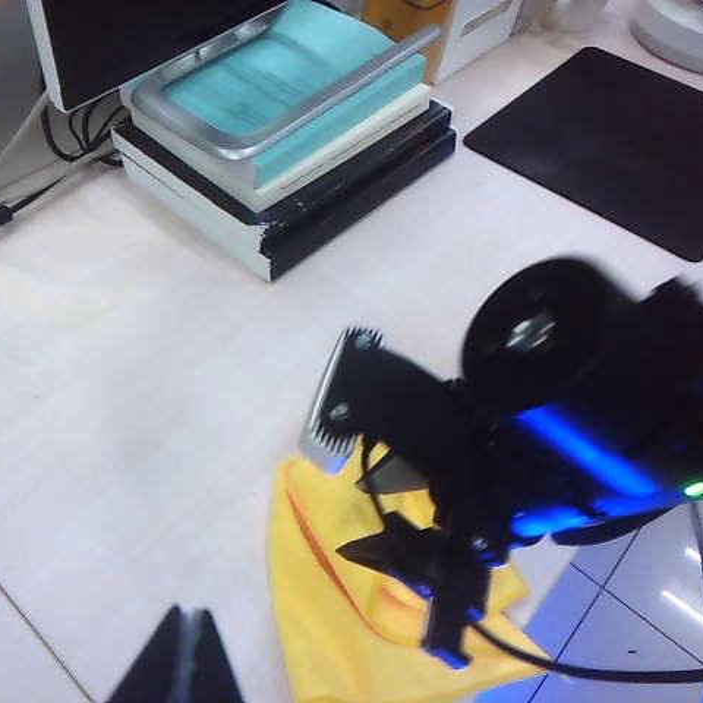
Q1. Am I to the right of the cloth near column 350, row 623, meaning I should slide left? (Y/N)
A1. N

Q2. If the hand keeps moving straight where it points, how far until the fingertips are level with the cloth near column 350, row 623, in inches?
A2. Counting only the direction the gripper points, the cloth near column 350, row 623 is ahead of the jaw tips by 8.8 inches.

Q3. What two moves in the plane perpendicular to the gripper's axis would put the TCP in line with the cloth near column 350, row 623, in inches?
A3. To center the cloth near column 350, row 623 on the tool axis, the gripper moves 2.7 inches right and 10.8 inches down.

